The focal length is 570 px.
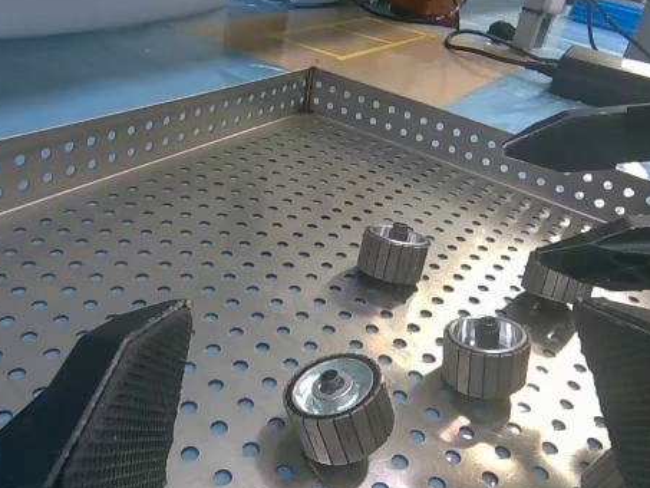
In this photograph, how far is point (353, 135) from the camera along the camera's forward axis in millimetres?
486

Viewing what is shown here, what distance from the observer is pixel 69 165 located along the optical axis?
33.5 centimetres

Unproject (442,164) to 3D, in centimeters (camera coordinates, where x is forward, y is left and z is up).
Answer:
(45.8, -9.5, 6.4)

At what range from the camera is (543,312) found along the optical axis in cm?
29.6

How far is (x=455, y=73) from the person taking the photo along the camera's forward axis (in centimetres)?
71.3

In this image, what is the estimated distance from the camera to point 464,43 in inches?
35.60

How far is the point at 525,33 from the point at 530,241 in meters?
0.685

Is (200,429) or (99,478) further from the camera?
(200,429)

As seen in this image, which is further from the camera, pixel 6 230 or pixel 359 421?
pixel 6 230

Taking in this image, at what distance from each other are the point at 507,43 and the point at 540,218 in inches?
25.80

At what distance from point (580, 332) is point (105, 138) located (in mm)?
322

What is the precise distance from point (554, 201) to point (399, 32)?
0.583 meters

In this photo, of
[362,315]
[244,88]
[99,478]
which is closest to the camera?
[99,478]

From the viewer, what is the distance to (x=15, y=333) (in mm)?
229

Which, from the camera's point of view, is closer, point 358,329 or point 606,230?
point 606,230

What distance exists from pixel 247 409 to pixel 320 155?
0.264m

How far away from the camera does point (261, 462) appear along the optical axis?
19.1cm

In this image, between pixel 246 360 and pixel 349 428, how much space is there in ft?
0.220

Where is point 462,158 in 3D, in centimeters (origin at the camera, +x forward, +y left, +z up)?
(45.7, -11.1, 6.9)

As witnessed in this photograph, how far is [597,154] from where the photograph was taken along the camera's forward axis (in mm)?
251

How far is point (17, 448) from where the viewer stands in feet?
0.197

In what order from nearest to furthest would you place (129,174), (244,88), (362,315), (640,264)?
(640,264) < (362,315) < (129,174) < (244,88)

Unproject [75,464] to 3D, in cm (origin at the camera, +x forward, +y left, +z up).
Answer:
(5.9, 2.7, -2.4)
